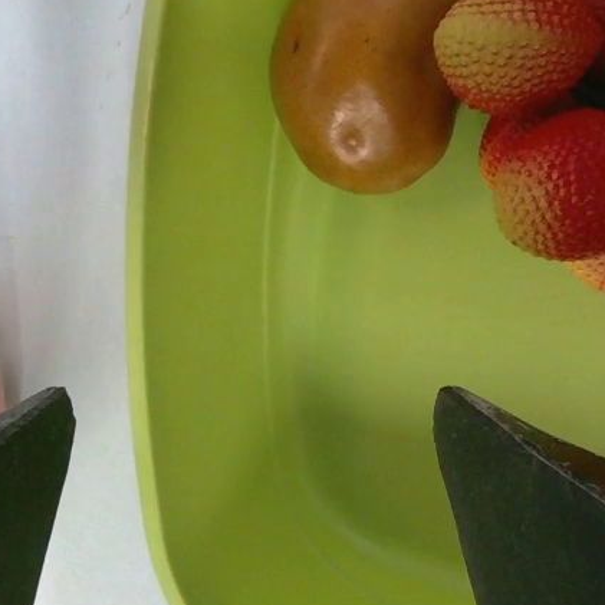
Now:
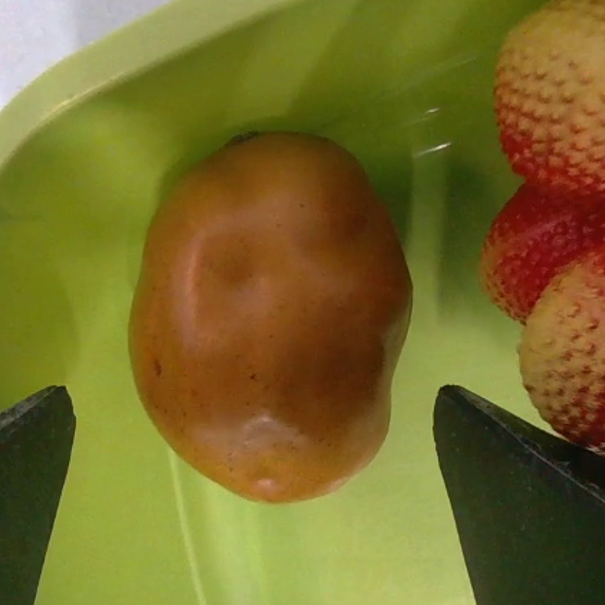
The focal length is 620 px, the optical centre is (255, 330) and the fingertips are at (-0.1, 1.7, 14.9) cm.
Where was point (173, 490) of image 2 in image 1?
[267, 184]
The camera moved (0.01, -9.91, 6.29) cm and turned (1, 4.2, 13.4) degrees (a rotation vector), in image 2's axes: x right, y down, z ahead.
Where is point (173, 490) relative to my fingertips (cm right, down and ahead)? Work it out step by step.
In image 1: (267, 184)
Lens distortion: small
With the camera's turn undone = (267, 184) rotated by (-1, -4.2, -13.4) degrees = (189, 201)
Parallax in y = 201 − 490 = -289 px
Pixels from centre = 201 − 330 = -129 px
Depth = (focal length × move down − pixels from centre × move ahead) ÷ parallax = (620 × (-9.91) − (-129) × 6.29) ÷ (-289) = (-6144.2 − (-811.41)) ÷ (-289) = -5332.79 ÷ (-289) = 18.5 cm
Right of the camera = (x − centre x) × depth ÷ focal length = (173 − 255) × 18.5 ÷ 620 = -2.4 cm
Down from the camera = (y − centre y) × depth ÷ focal length = (490 − 330) × 18.5 ÷ 620 = 4.8 cm
Offset = (right, down, depth) − fingertips = (-2.4, 4.8, 18.5) − (-0.1, 1.7, 14.9) = (-2.3, 3.1, 3.6) cm
Between the fingers? no
